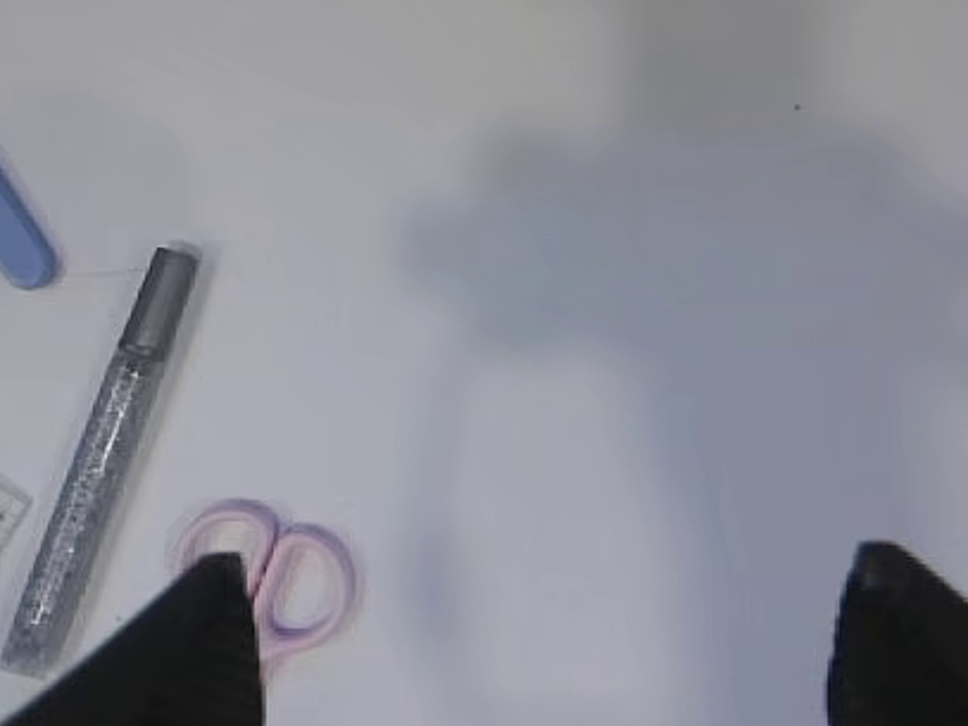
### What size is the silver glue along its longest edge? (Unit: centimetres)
13.2 centimeters

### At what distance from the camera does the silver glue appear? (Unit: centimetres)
34.4 centimeters

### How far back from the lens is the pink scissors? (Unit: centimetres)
34.5 centimeters

